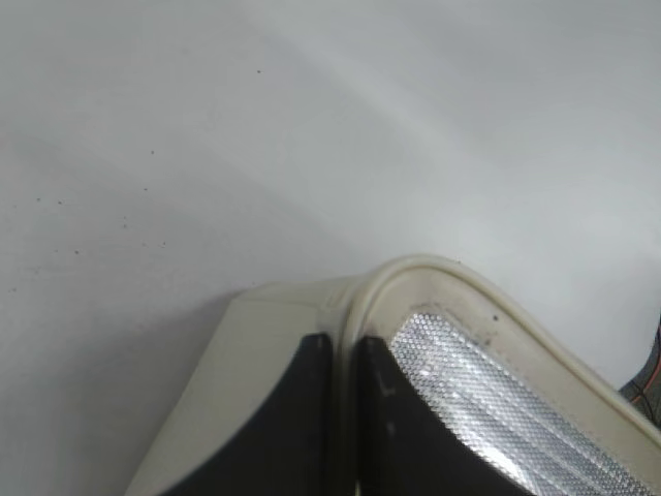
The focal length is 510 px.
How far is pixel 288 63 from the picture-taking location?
30.7cm

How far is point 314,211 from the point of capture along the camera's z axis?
0.971ft

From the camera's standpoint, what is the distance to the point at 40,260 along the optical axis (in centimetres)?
24.8

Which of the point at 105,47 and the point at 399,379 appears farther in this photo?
the point at 105,47

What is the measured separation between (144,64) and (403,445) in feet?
0.867

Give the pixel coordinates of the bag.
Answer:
[259,342]

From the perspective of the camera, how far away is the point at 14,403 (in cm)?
23.4

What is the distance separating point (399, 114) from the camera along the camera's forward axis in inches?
12.81

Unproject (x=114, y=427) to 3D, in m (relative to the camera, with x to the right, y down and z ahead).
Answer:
(-0.103, 0.093, 0.244)

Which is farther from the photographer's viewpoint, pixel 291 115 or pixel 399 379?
pixel 291 115

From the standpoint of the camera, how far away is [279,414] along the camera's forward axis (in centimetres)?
8.3

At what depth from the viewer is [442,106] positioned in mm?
337

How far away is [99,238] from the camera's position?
25.7cm

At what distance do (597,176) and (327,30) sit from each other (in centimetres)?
21.8

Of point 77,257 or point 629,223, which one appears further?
point 629,223

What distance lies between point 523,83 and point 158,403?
1.021 feet

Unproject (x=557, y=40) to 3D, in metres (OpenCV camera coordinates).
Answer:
(0.168, -0.141, 0.380)

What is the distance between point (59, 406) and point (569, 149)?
35.1cm
